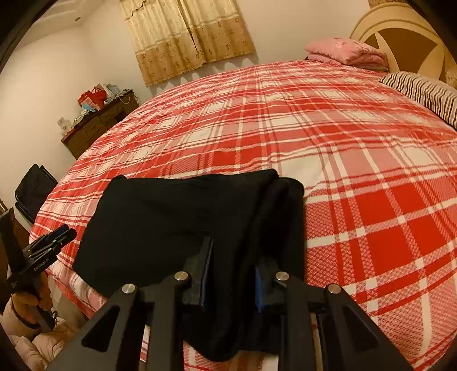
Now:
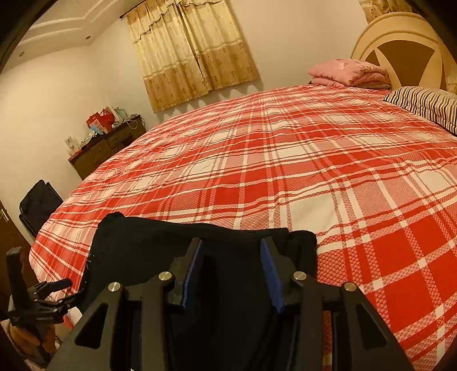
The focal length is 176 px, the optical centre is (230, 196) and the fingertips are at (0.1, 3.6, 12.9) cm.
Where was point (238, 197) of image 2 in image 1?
[234, 159]
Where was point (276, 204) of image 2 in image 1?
[269, 162]
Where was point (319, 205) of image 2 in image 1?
[307, 164]
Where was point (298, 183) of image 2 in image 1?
[289, 147]
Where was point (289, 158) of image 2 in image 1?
[282, 126]
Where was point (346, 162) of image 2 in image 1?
[335, 132]
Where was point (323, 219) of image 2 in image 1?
[311, 176]
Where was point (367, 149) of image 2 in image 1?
[356, 122]
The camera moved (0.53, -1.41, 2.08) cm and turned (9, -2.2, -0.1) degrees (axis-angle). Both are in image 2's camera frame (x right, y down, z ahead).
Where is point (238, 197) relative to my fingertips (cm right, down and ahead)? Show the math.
In image 1: (234, 159)
Lens distortion: small
Without the rotation = (234, 159) rotated by (-9, 2.2, 0.1) degrees = (241, 187)
Parallax in y = 187 − 197 = -10 px
Pixels from centre = 187 − 196 = -9 px
Depth = (focal length × move down − pixels from centre × move ahead) / parallax = (176 × (-1.41) − (-9) × 2.08) / (-10) = (-248.16 − (-18.72)) / (-10) = -229.44 / (-10) = 22.9 cm
Right of the camera = (x − centre x) × depth / focal length = (238 − 230) × 22.9 / 176 = 1.0 cm
Down from the camera = (y − centre y) × depth / focal length = (197 − 196) × 22.9 / 176 = 0.1 cm
Offset = (right, down, depth) − fingertips = (1.0, 0.1, 22.9) − (0.1, 3.6, 12.9) = (0.9, -3.5, 10.0) cm
Would closing now pinch that exact spot? no
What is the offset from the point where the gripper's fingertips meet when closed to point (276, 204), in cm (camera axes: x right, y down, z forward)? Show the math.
In image 1: (269, 162)
Lens distortion: too large to triangulate
Depth ≈ 18.1 cm
Right of the camera ≈ 4.9 cm
Down from the camera ≈ 0.9 cm
Offset = (right, down, depth) − fingertips = (4.9, 0.9, 18.1) − (0.1, 3.6, 12.9) = (4.8, -2.7, 5.2) cm
Would closing now pinch that exact spot? no
